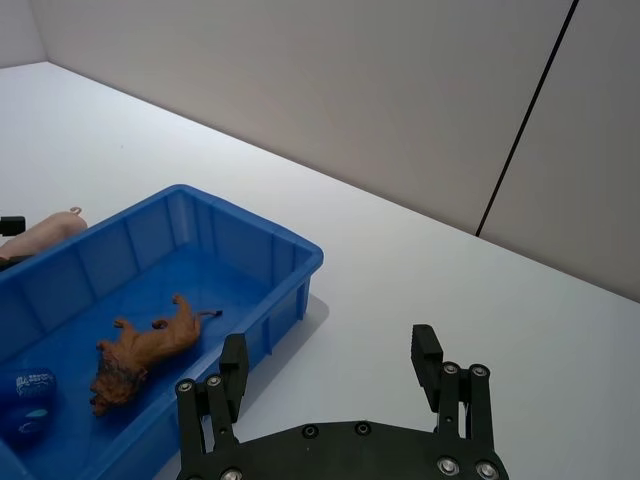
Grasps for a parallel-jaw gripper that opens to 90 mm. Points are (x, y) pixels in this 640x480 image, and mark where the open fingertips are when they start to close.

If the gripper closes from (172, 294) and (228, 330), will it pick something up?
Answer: No

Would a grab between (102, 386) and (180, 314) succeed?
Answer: No

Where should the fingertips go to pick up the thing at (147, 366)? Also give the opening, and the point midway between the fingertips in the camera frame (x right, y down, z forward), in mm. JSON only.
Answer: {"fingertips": [[109, 325], [174, 379]], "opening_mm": 82, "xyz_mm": [-143, 89, 314]}

